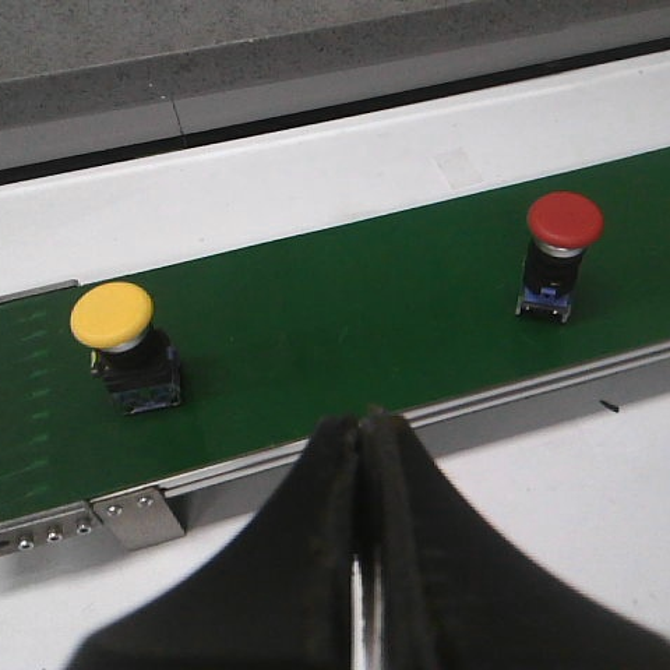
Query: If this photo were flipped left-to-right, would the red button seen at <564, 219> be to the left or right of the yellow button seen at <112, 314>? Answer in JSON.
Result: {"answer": "left"}
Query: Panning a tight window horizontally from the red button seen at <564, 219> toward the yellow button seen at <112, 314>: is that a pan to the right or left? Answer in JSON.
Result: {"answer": "left"}
